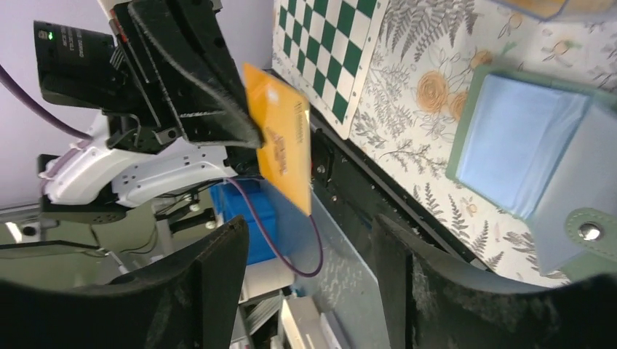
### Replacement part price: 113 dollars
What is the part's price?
113 dollars

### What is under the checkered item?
The floral table covering.

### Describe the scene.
A black robot arm holds a flat orange and white piece near the edge of a table. The table has a floral covering with a green and white checkered item and some green-edged items on it. Dark gripper fingers show at the bottom, and cables and other equipment are visible below the table.

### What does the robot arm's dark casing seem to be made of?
It seems to be made of black plastic or metal.

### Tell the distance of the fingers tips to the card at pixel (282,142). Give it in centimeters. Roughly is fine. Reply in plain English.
Distance is 5 cm.

